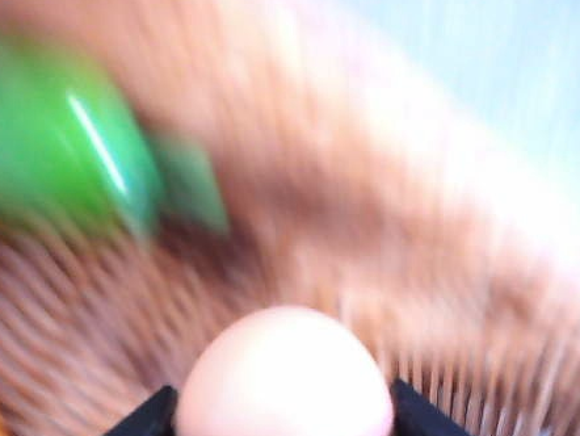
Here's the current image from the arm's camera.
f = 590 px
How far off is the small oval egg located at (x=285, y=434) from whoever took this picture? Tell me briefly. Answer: Somewhere near 3.8in.
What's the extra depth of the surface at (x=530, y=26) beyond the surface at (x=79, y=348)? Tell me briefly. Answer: Around 1.2in deeper.
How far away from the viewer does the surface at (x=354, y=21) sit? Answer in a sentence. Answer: I'd say 7.4in.
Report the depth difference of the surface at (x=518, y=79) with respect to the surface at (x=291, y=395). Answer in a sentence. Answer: The surface at (x=518, y=79) is farther by 4.0in.
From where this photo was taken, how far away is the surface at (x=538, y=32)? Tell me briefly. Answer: About 7.9in.
